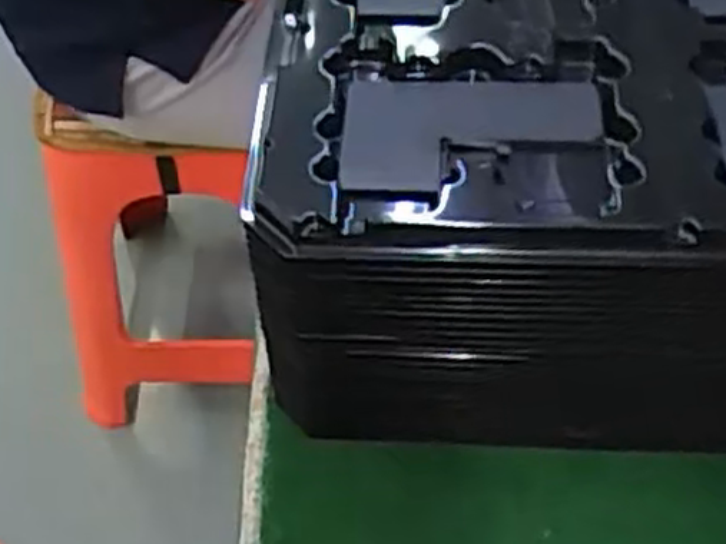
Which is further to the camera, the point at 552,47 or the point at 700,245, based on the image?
the point at 552,47

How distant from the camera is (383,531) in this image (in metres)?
0.42

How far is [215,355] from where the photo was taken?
4.003 feet

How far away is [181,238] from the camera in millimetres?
1489

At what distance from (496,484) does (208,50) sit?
1.722 ft

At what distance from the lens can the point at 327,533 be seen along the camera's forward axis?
0.42m

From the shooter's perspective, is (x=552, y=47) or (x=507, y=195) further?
(x=552, y=47)

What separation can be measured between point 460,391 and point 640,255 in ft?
0.34

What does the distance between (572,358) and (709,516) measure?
0.308ft

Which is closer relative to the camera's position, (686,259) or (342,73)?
(686,259)

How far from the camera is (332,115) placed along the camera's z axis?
38.3cm

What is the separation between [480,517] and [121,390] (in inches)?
35.25

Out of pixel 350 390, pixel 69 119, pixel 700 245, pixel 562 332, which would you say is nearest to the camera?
pixel 700 245

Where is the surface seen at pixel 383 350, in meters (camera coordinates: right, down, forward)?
(0.008, 0.030, 0.402)

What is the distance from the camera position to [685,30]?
0.40m

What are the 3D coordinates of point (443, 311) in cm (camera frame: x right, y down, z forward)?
(2.9, 1.4, 38.1)

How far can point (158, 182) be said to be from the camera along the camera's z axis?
1024mm

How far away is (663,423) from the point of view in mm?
425

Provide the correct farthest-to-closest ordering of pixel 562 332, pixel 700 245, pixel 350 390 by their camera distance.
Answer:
pixel 350 390
pixel 562 332
pixel 700 245

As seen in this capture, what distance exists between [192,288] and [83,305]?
312 mm

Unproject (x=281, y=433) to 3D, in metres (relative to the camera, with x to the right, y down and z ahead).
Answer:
(-0.035, 0.070, 0.450)

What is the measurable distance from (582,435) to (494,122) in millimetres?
140

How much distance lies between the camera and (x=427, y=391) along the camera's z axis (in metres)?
0.42
